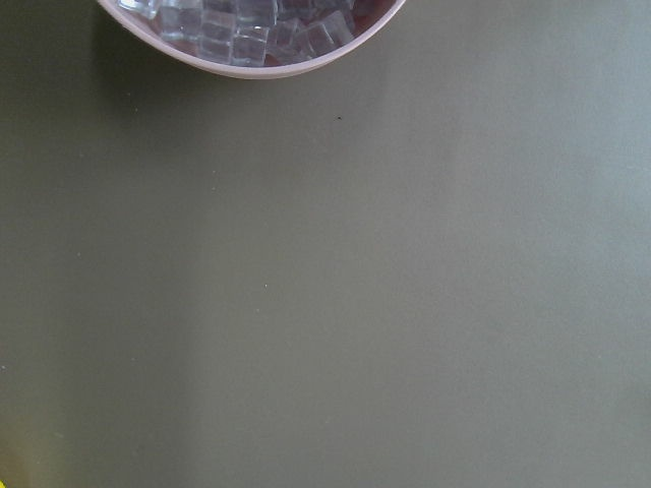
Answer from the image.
Question: What's the camera's distance to the point at (318, 175), in m? No need to be exact. Use a full sentence.
Answer: In this image, the depth of the point at (318, 175) is roughly 0.35 meters.

Question: How far does the point at (380, 397) lie from the point of view of this shot, in m? No need to be exact. Use a full sentence.
Answer: From the look of it, the point at (380, 397) is 0.36 meters from the camera.

Question: How far does the point at (561, 308) lie from the point of view of this shot, in m? No need to be exact. Use a full sentence.
Answer: The point at (561, 308) is at a depth of 0.38 meters.

Question: How far is it from the point at (305, 292) over to the point at (199, 361), in m? No need to be exact. Use a full sentence.
Answer: The distance of the point at (305, 292) from the point at (199, 361) is about 0.09 meters.

Question: So how far away from us is the point at (579, 464) in this picture, in m? No need to be exact. Use a full sentence.
Answer: In camera coordinates, the point at (579, 464) has a depth of 0.39 meters.

